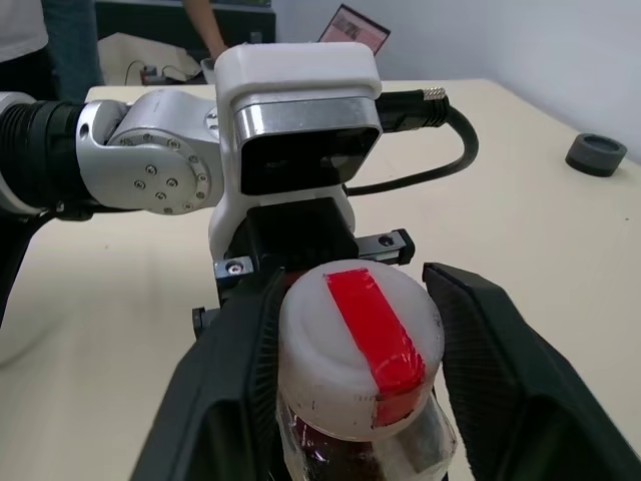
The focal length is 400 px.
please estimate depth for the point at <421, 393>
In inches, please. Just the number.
3.3
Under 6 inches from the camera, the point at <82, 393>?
No
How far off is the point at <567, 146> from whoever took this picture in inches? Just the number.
24.0
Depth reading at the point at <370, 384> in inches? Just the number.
3.0
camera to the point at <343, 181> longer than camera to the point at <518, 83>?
No
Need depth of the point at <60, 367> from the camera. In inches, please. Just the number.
10.4
